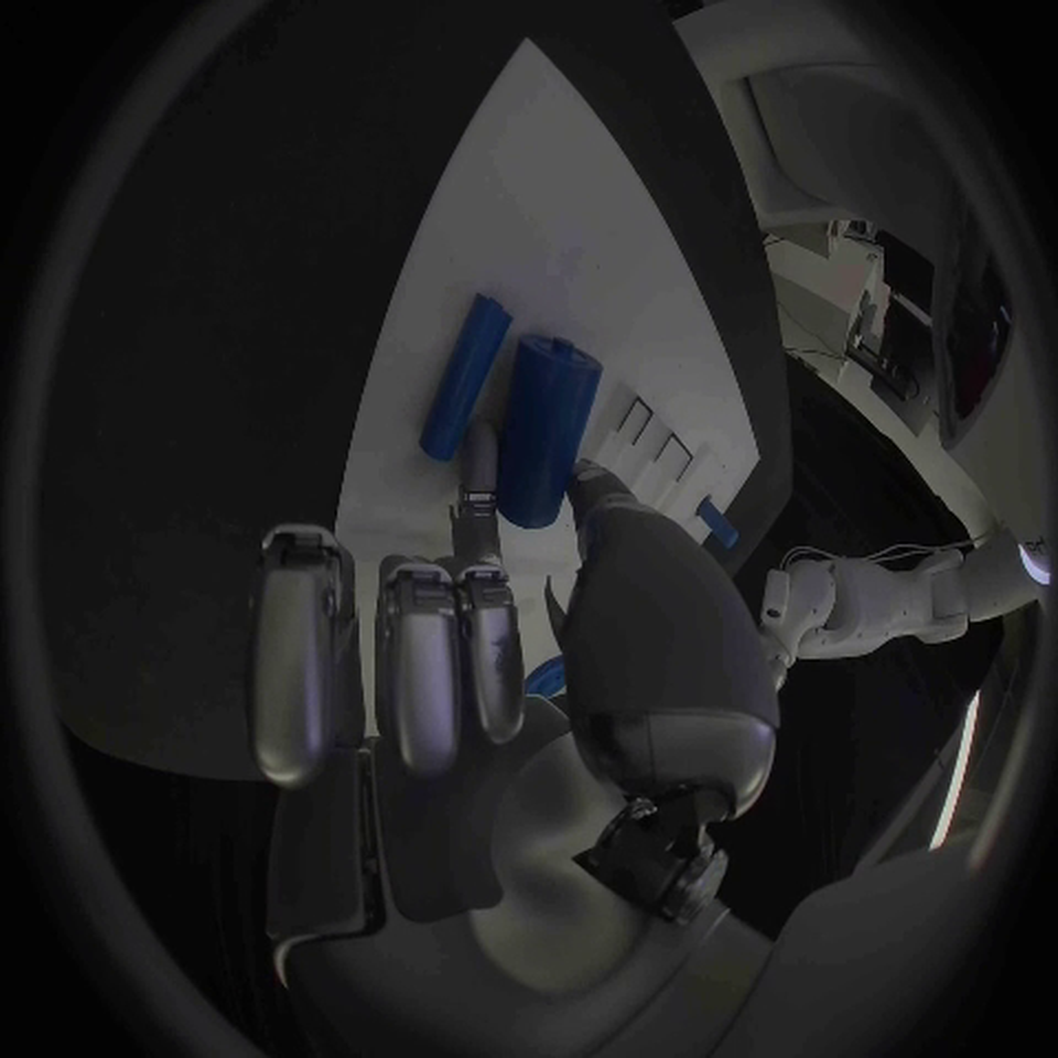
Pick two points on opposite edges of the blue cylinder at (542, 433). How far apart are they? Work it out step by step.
Real span ≈ 3.0 cm
Endpoints: (504, 426), (580, 441)
Span in the image = sqrt((580 - 504)^2 + (441 - 426)^2) = 77 px
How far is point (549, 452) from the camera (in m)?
0.11
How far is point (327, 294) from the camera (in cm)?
7.6
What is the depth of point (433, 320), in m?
0.10
